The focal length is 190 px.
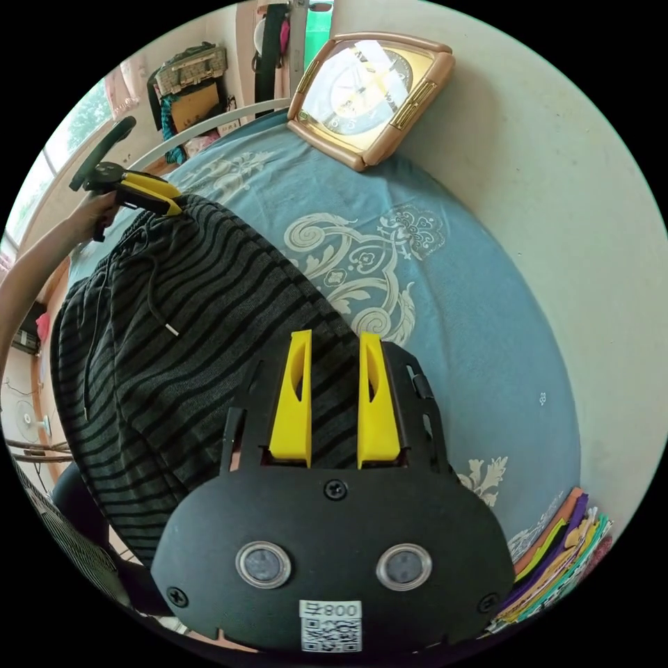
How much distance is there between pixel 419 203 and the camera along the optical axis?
11.89 inches

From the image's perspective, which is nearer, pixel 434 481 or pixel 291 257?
pixel 434 481

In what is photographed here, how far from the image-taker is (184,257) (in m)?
0.222

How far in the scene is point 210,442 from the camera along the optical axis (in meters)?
0.166

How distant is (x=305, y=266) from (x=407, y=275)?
0.478 feet

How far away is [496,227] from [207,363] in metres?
0.552

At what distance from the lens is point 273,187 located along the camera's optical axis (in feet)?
0.969

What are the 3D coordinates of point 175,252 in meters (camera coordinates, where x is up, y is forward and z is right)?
(0.132, 0.220, -0.248)

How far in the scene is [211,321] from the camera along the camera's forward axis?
0.205 meters

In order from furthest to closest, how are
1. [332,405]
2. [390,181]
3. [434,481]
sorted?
[390,181] > [332,405] > [434,481]

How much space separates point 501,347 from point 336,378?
0.883 ft

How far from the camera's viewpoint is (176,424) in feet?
0.525

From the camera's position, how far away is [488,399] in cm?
23.0

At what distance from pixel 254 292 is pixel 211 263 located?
90mm

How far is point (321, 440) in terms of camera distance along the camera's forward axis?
194 mm

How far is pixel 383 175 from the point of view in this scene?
31.6cm

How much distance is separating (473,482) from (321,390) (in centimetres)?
27.4

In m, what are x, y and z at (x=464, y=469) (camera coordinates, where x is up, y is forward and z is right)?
(-0.185, 0.206, 0.182)

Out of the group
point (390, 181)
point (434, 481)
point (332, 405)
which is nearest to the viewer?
point (434, 481)

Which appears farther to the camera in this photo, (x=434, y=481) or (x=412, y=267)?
(x=412, y=267)

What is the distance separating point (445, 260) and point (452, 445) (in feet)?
0.915

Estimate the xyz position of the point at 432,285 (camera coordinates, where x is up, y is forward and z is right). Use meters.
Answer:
(0.080, 0.262, 0.140)

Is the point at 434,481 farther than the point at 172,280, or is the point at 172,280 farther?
the point at 172,280
